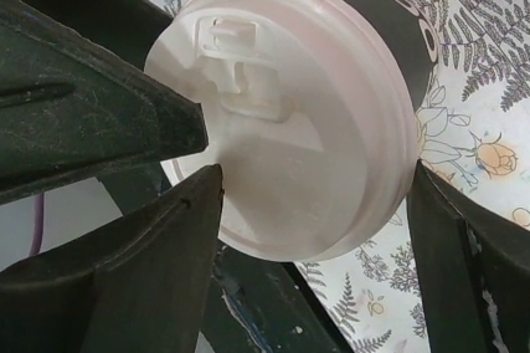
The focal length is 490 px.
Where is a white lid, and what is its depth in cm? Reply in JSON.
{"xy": [297, 83], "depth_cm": 12.6}
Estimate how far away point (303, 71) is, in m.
0.124
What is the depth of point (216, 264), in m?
0.364
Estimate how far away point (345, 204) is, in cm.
13.3
